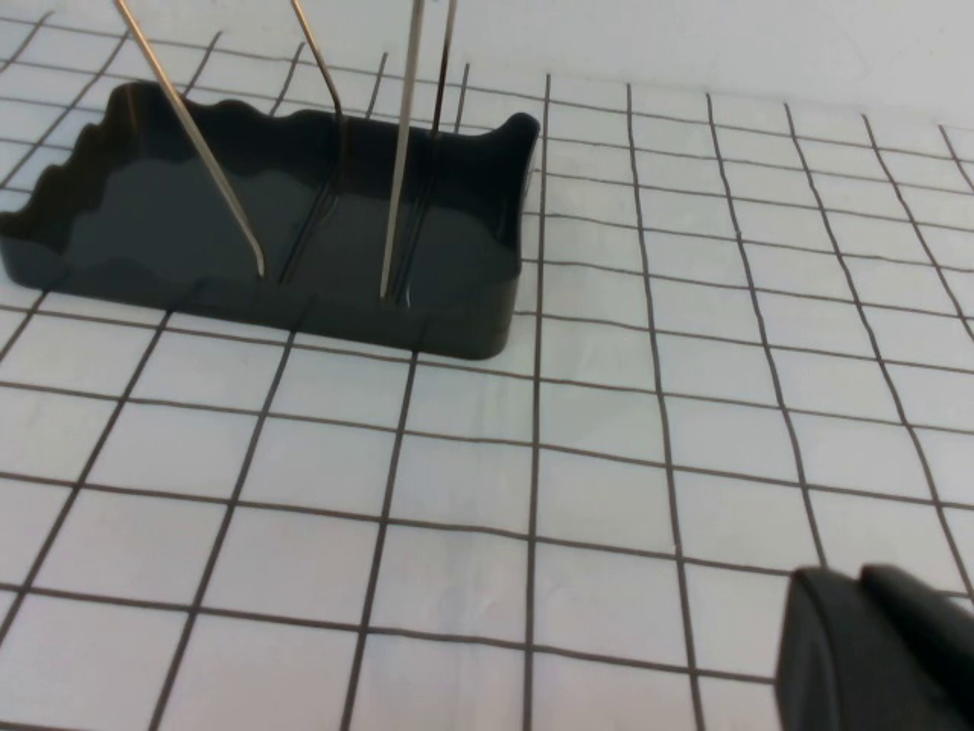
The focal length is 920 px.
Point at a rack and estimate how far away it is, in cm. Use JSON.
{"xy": [457, 314], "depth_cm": 35.2}
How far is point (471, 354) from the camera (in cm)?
36.3
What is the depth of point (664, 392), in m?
0.368
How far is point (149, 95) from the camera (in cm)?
45.3
